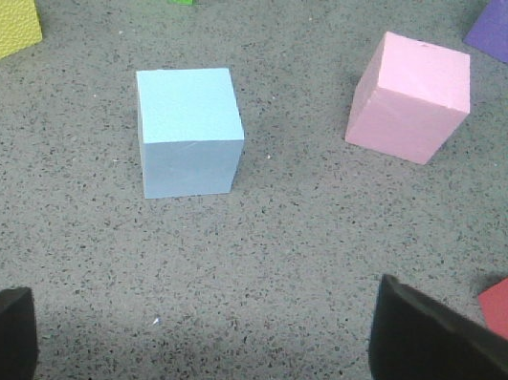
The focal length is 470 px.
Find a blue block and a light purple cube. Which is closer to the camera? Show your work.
Blue block: pixel (190, 129), depth ≈ 27.7 cm
Light purple cube: pixel (411, 97), depth ≈ 31.2 cm
Depths: 27.7 < 31.2
Closer: blue block
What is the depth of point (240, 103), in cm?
37.4
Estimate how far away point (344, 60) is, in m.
0.412
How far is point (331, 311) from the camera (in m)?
0.292
